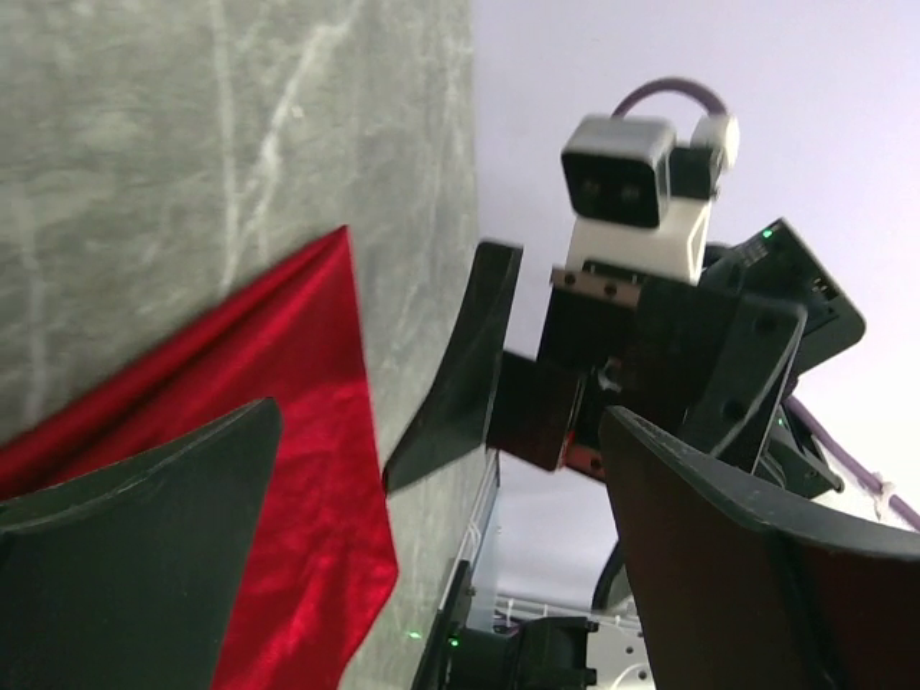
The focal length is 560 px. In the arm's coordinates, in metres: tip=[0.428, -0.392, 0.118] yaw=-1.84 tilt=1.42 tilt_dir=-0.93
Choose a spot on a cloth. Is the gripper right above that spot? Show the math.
Cloth: pixel (282, 341)
Spot straight below the gripper: (154, 404)
Offset right in the image ~ 0.066 m
Offset up in the image ~ 0.021 m
Image right, in the arm's axes = (cos(yaw), sin(yaw)) = (cos(-1.84), sin(-1.84)) = (-0.266, -0.964)
Image up, in the arm's axes = (-sin(yaw), cos(yaw)) = (0.964, -0.266)
Move = offset right * image right + offset up * image up = 0.066 * (-0.266, -0.964) + 0.021 * (0.964, -0.266) = (0.003, -0.069) m
New position = tip + move = (0.428, -0.392) + (0.003, -0.069) = (0.431, -0.461) m
Distance to move = sqrt(0.003**2 + (-0.069)**2) = 0.069 m
Lined up (within 0.02 m)? 0.069 >= 0.02, so no
